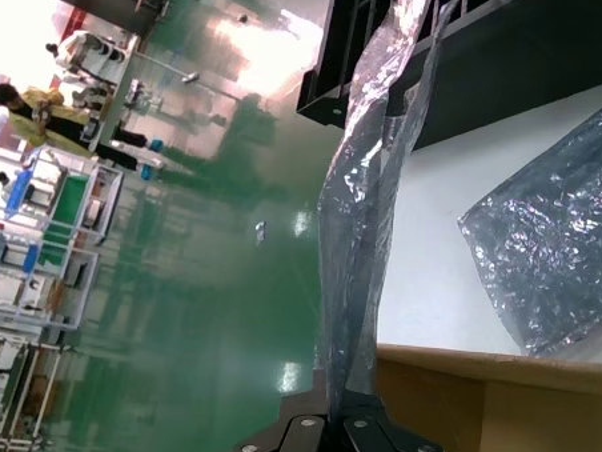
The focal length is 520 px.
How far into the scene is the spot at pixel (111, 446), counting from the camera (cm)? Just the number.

388.7

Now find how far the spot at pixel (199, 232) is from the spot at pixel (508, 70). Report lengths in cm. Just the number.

338.6

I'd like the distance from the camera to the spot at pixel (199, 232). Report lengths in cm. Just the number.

372.9

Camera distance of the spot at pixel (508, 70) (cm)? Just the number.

47.4

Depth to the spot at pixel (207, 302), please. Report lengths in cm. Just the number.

322.1

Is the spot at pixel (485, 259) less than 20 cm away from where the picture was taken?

No.

